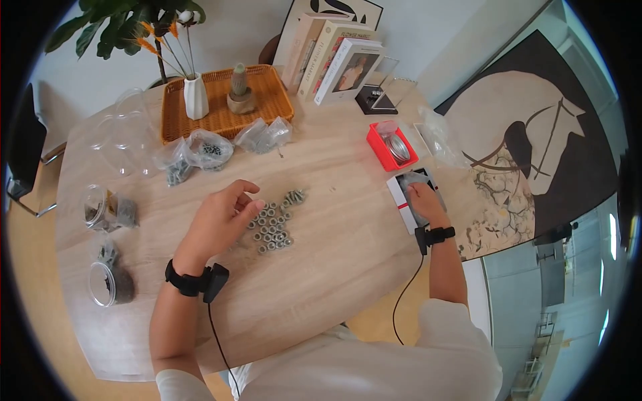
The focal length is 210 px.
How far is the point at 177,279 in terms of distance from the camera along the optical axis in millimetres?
222

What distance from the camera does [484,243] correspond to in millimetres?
1141

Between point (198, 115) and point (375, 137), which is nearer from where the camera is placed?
point (198, 115)

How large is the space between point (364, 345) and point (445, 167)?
0.678 meters

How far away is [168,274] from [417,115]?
93.5 cm

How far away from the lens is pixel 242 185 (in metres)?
0.309

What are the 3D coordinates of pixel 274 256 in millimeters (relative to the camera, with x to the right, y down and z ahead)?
(-93, 114, 401)

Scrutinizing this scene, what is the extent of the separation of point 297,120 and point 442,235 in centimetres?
47.5

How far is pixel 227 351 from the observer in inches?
11.73

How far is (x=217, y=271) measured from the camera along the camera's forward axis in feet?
0.923

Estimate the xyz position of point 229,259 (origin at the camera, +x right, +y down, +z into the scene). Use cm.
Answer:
(-17.6, 11.6, 36.3)

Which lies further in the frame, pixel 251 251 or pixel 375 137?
pixel 375 137

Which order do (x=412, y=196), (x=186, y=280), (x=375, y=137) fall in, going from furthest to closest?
1. (x=375, y=137)
2. (x=412, y=196)
3. (x=186, y=280)

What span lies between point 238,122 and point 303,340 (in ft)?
1.776

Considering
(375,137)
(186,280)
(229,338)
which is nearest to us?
(186,280)

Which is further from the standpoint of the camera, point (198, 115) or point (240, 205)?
point (198, 115)

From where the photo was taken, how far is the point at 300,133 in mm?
534

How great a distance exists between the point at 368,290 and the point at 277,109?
1.761 feet

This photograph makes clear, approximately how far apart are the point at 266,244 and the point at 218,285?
142 millimetres

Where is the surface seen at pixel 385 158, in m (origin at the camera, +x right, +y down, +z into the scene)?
(0.188, -0.119, 0.560)

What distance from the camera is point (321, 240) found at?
1.471 ft

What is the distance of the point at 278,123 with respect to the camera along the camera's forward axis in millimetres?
444

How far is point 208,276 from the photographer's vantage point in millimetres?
268
